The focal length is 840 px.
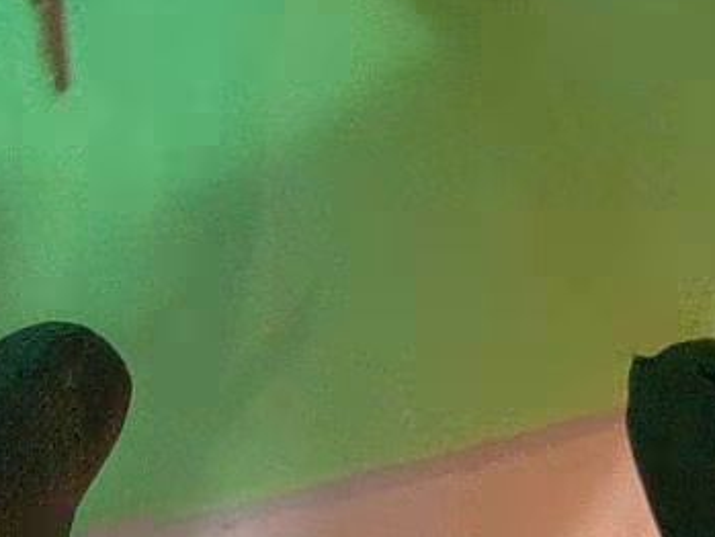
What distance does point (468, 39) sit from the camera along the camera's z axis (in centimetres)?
29.4

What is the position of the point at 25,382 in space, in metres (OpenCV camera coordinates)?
(-0.033, 0.011, 0.079)

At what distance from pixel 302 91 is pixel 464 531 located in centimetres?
26.9

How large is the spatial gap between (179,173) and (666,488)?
0.210 metres

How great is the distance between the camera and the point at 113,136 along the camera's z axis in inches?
10.12

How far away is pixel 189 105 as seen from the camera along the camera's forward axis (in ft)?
0.863

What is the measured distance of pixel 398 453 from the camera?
0.389 m

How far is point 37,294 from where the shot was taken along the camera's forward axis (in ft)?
0.890

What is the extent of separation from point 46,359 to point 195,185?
19.8 cm

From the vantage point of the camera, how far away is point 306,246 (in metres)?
0.309

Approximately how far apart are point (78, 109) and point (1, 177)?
0.031 meters

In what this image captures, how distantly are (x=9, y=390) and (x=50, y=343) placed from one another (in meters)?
0.011

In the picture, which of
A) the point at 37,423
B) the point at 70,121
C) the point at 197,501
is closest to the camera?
the point at 37,423

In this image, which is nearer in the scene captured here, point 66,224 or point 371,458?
point 66,224

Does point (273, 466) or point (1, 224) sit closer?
point (1, 224)

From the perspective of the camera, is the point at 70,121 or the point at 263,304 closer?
the point at 70,121

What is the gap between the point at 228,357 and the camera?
0.318 metres

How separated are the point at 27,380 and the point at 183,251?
8.26 inches

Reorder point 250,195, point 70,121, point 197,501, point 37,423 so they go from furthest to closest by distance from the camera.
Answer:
1. point 197,501
2. point 250,195
3. point 70,121
4. point 37,423

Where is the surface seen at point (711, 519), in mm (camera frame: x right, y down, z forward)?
(35, 25, 84)

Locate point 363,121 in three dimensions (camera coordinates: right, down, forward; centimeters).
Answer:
(0.2, -5.0, 29.3)

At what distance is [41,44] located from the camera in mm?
235

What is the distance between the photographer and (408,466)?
39.7 centimetres
